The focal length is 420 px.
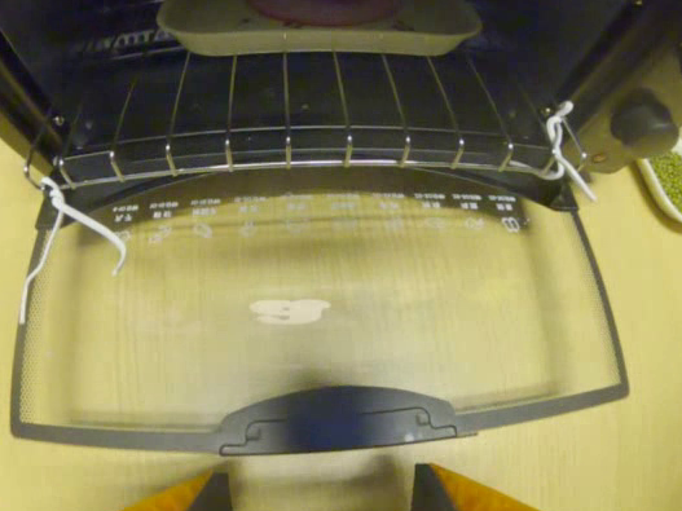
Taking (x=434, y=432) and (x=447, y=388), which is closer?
(x=434, y=432)

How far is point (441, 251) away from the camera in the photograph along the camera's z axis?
201 millimetres

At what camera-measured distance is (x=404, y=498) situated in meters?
0.149

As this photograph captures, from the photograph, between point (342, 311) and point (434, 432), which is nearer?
point (434, 432)

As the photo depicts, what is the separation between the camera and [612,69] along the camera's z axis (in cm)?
13.0

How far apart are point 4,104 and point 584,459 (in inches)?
12.86

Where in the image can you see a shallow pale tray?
(317,5)

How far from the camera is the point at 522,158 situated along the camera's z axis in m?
0.179

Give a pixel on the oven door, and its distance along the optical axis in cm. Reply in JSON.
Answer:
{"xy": [311, 309], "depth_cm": 18.2}

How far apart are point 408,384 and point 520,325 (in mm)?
67

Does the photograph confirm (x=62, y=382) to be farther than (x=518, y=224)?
No

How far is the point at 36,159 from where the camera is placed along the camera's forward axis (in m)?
0.156

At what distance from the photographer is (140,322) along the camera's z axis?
17.2cm

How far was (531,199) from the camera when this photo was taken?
20.4 centimetres

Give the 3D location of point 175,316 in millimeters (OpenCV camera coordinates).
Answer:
(-75, 30, 175)

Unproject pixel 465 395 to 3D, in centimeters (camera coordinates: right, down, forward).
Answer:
(5.7, 7.0, 17.2)

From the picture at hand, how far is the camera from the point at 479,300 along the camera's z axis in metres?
0.192

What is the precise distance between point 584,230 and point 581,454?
0.142m

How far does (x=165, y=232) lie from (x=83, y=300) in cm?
5.7

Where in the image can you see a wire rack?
(291, 115)
